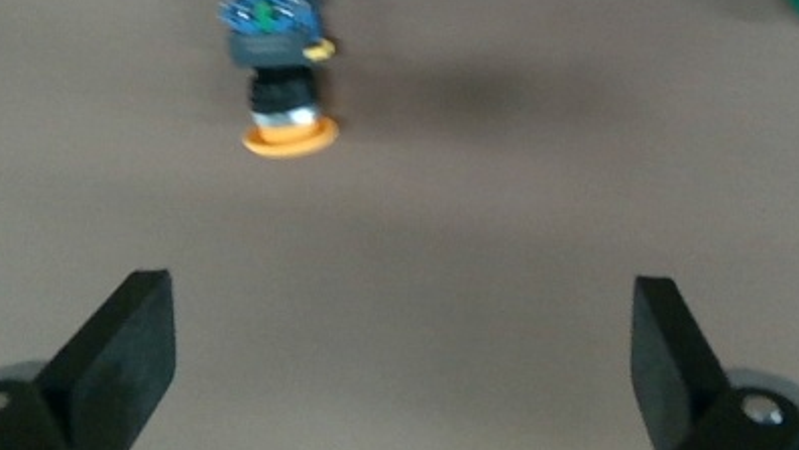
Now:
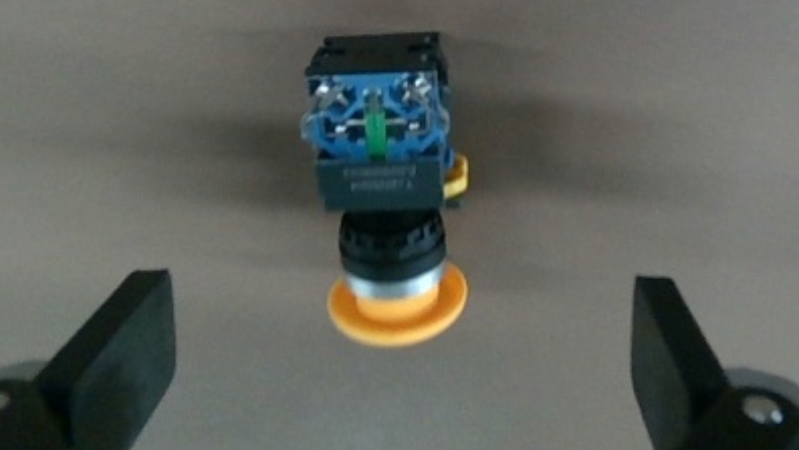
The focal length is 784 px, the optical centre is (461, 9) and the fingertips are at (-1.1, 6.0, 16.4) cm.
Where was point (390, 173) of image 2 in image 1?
[272, 41]
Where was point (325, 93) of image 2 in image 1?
out of view
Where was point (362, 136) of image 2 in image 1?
[253, 17]
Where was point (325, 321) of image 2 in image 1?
[247, 156]
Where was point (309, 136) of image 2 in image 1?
[221, 18]
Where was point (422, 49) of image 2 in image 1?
out of view
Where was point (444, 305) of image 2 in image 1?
[320, 134]
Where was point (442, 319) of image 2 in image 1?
[319, 142]
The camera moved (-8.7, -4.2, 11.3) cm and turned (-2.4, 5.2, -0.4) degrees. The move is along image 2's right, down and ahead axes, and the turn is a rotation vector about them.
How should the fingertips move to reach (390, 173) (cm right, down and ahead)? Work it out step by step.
Match in image 1: (272, 41)
Lens distortion: small
Without the rotation = (272, 41) rotated by (2.4, -5.2, 0.4) degrees = (195, 7)
Shift in x = 195 − 390 = -195 px
Pixels from centre = 195 − 461 = -266 px
Depth = (focal length × move right − pixels from centre × move ahead) ÷ shift = (784 × (-8.7) − (-266) × 11.3) ÷ (-195) = (-6820.8 − (-3005.8)) ÷ (-195) = -3815 ÷ (-195) = 19.6 cm
Right of the camera = (x − centre x) × depth ÷ focal length = (390 − 461) × 19.6 ÷ 784 = -1.8 cm
Down from the camera = (y − centre y) × depth ÷ focal length = (173 − 9) × 19.6 ÷ 784 = 4.1 cm
From the fingertips = (right, down, depth) − fingertips = (-1.8, 4.1, 19.6) − (-1.1, 6.0, 16.4) = (-0.7, -1.9, 3.2) cm
Between the fingers? no
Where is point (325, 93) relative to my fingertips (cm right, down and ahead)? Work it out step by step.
Match in image 1: out of view, so can't triangulate
Depth ≈ 19.3 cm
Right of the camera = (x − centre x) × depth ÷ focal length = (325 − 461) × 19.3 ÷ 784 = -3.3 cm
Down from the camera = (y − centre y) × depth ÷ focal length = (93 − 9) × 19.3 ÷ 784 = 2.1 cm
From the fingertips = (right, down, depth) − fingertips = (-3.3, 2.1, 19.3) − (-1.1, 6.0, 16.4) = (-2.2, -3.9, 2.9) cm
Between the fingers? no
